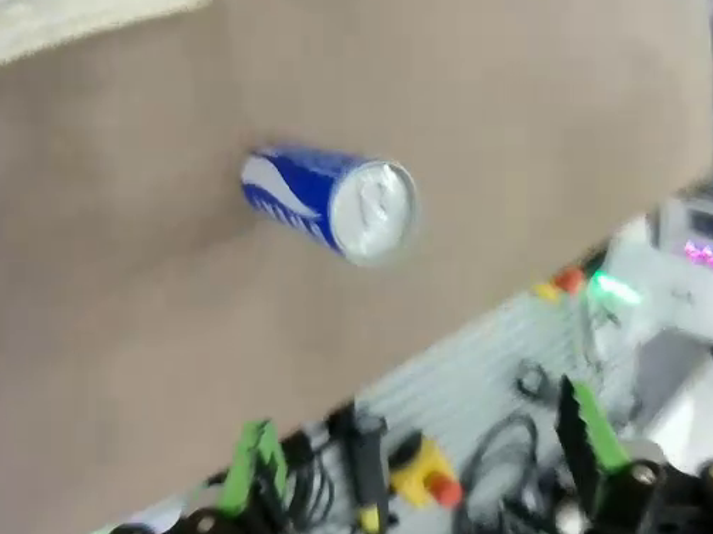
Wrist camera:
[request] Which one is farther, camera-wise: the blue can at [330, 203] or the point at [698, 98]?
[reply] the point at [698, 98]
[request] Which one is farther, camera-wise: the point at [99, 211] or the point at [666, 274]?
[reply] the point at [666, 274]
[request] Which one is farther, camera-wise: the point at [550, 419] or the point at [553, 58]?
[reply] the point at [550, 419]
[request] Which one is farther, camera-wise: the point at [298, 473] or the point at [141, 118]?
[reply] the point at [298, 473]
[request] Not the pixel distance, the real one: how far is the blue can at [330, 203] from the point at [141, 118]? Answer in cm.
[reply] 15.4 centimeters
